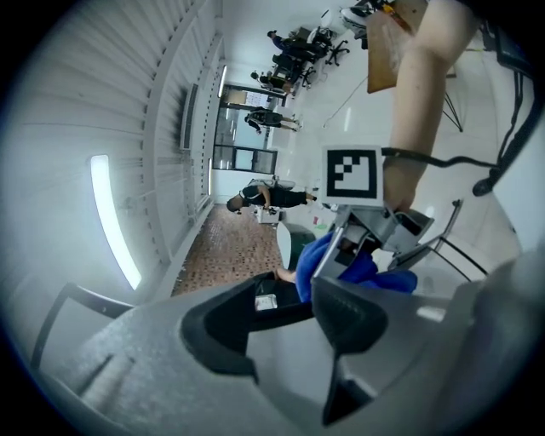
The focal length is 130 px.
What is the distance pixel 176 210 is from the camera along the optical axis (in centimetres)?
214.6

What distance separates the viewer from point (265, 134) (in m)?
3.838

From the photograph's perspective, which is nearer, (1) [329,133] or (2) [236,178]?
(1) [329,133]

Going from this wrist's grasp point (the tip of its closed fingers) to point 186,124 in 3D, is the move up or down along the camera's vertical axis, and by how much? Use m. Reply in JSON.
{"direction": "up", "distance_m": 1.818}

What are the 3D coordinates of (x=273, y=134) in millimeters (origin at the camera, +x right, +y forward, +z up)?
(-146, 2937, 2157)

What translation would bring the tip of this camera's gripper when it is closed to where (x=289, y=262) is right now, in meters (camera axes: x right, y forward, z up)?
(0.131, 1.672, -0.577)

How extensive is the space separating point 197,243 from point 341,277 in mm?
2662

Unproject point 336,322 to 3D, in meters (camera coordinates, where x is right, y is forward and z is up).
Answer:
(0.035, 0.062, -0.064)

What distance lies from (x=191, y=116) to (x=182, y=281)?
9.192 ft

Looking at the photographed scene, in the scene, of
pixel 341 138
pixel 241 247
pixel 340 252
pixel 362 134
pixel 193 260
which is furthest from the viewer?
pixel 241 247

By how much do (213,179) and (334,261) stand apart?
15.571 feet

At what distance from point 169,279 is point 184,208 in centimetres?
170.5

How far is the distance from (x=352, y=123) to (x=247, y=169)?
12.118 ft

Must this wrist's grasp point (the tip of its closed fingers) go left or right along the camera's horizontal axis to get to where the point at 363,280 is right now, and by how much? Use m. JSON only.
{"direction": "right", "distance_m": 0.105}

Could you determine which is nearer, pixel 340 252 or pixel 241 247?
pixel 340 252

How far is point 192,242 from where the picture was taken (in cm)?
219.4

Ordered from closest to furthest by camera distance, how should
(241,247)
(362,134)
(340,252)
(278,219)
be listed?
(340,252) < (362,134) < (241,247) < (278,219)

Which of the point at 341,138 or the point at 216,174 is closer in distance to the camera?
the point at 341,138

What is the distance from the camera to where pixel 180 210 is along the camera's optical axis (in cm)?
229.3

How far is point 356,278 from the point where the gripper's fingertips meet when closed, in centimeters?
10.6

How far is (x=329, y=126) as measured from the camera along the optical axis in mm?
1602

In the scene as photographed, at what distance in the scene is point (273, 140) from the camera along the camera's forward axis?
301.5 cm

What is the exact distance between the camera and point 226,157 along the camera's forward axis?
388.4 cm

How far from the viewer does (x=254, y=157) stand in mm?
4131

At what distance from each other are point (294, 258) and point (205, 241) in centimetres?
174.8

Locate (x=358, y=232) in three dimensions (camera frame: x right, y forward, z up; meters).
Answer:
(0.097, 0.142, -0.016)

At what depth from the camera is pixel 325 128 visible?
5.554 ft
